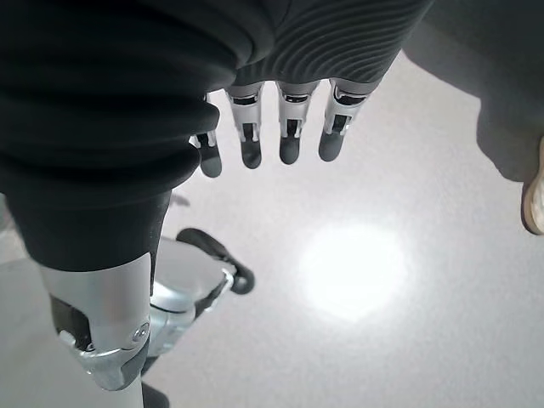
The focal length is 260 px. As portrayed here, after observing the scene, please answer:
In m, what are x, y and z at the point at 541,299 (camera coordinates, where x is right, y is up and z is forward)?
(0.620, -0.208, 0.587)

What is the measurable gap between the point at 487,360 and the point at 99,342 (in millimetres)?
783

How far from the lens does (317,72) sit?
8.0 cm

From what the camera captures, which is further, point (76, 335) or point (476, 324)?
point (476, 324)

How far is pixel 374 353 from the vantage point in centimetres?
56.8

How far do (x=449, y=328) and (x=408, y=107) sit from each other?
1.719 feet

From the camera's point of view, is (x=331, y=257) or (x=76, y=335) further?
(x=331, y=257)

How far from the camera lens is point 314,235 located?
600mm

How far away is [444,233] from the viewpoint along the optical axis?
1.985 ft

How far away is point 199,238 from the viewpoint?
0.573m

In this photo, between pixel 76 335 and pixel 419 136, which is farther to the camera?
pixel 419 136

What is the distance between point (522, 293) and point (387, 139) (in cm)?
46.4

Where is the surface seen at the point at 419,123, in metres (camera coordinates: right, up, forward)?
(0.368, 0.209, 0.641)

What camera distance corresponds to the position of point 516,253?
0.602 meters

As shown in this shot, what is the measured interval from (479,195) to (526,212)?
119mm

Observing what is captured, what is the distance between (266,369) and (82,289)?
0.606 metres

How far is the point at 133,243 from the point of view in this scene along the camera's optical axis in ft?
0.188

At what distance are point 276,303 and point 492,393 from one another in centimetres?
50.5

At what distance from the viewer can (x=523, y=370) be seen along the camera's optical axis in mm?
565

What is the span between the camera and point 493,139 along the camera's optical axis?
639 mm

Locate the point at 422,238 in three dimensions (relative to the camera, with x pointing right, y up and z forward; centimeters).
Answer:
(35.1, -7.0, 60.3)
